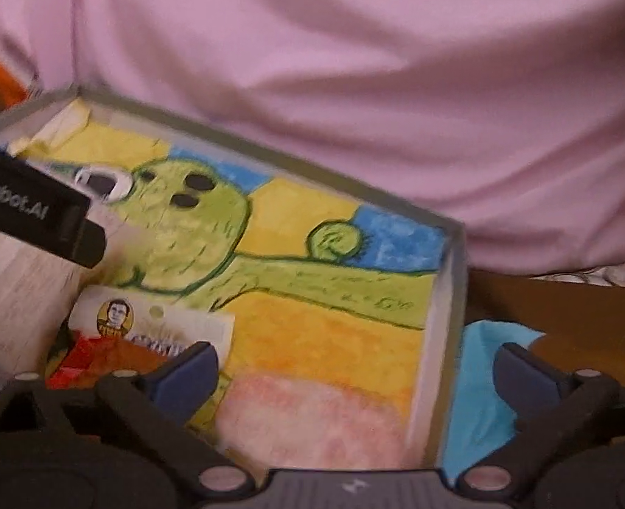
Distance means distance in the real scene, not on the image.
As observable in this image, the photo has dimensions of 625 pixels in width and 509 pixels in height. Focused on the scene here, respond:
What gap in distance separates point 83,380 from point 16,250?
0.08 meters

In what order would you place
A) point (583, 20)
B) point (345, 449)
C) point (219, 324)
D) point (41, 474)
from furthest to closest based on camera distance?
point (583, 20), point (219, 324), point (345, 449), point (41, 474)

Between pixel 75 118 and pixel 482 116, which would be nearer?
pixel 482 116

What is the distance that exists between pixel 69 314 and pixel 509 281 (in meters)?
0.26

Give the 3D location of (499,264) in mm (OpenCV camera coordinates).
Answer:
(135, 8, 309)

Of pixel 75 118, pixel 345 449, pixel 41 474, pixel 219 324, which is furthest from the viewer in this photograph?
pixel 75 118

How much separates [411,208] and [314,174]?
7.3cm

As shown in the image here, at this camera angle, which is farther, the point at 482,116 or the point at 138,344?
the point at 482,116

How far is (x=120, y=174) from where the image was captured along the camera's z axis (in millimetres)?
315

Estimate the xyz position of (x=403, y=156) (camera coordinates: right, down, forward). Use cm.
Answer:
(6.5, -7.1, 31.7)

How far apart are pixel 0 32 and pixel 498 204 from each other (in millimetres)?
485

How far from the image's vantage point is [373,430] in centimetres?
18.0

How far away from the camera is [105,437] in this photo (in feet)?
0.26

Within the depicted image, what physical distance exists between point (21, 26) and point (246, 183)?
28.0 centimetres

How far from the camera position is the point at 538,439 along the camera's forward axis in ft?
0.21

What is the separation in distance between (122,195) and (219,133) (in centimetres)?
8.8

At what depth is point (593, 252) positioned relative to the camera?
29.0 cm

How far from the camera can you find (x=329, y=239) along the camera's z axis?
0.993 feet

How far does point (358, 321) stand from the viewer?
25.7cm

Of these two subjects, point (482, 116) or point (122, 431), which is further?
point (482, 116)

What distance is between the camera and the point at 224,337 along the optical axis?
22.4 centimetres

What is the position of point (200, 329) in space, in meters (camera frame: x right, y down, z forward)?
(-0.058, 0.038, 0.225)

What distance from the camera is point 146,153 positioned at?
337mm
